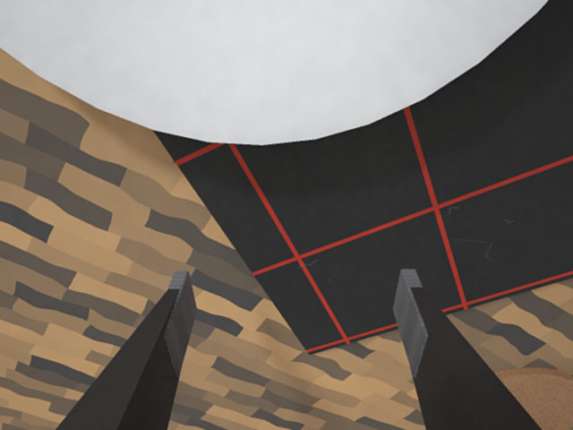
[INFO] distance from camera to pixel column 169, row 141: 0.127 meters
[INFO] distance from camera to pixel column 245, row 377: 0.205 meters
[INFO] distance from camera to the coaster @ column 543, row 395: 0.207 meters
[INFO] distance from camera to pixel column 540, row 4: 0.090 meters
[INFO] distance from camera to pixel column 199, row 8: 0.099 meters
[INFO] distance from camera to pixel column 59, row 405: 0.221 meters
